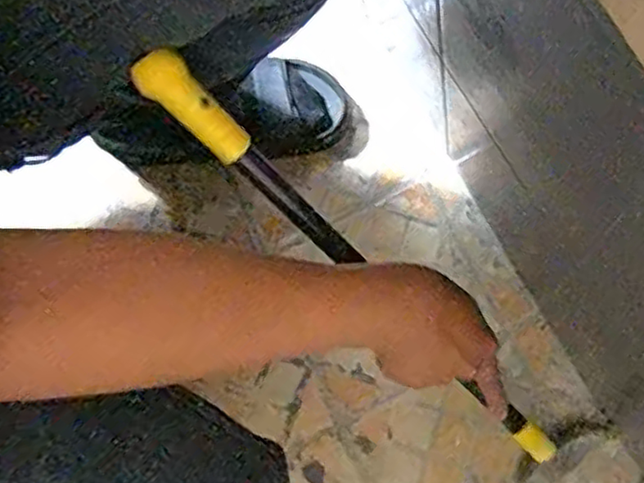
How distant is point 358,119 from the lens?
0.757 meters

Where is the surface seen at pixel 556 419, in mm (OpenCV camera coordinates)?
(248, 187, 660)

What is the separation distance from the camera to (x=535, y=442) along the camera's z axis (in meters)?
0.608

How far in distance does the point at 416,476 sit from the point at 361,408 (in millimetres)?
88

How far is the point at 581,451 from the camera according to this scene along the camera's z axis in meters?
0.640

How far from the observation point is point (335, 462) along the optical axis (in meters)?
0.699

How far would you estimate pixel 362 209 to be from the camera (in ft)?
2.438

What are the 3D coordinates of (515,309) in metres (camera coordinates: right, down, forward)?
(0.211, 0.074, 0.682)

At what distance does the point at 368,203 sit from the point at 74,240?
15.59 inches

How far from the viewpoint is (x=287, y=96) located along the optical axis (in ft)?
2.411

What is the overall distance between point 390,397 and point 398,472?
2.90 inches

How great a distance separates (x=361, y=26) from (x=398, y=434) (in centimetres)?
46.5

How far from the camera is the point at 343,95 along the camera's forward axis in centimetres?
75.8

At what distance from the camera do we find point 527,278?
2.244ft

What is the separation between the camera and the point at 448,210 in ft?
2.374

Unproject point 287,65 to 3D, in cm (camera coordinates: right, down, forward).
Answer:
(-3.7, -20.8, 76.1)

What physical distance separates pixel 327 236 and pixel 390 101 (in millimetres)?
320
